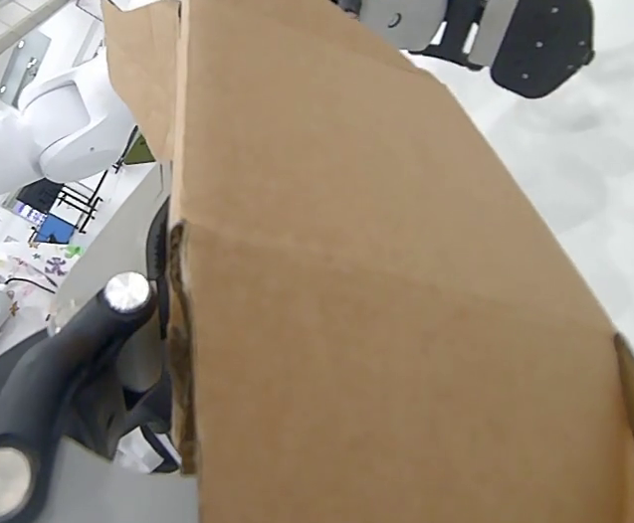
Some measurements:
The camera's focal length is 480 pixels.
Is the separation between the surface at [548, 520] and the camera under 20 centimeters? yes
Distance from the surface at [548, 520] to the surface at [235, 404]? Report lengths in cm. 4
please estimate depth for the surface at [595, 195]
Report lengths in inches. 12
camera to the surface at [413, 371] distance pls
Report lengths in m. 0.07
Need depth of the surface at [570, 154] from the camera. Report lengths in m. 0.32
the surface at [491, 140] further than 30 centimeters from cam yes
